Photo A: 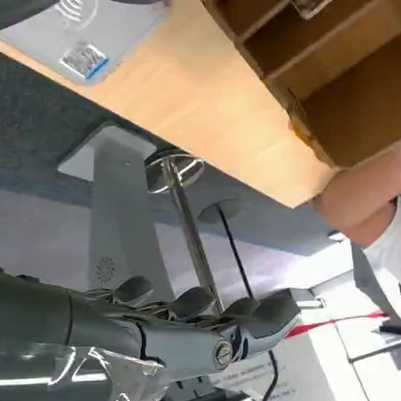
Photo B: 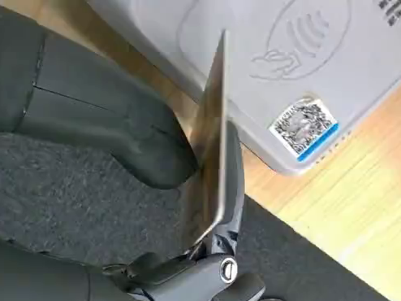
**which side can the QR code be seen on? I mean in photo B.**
Right

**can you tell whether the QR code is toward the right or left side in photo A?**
Left

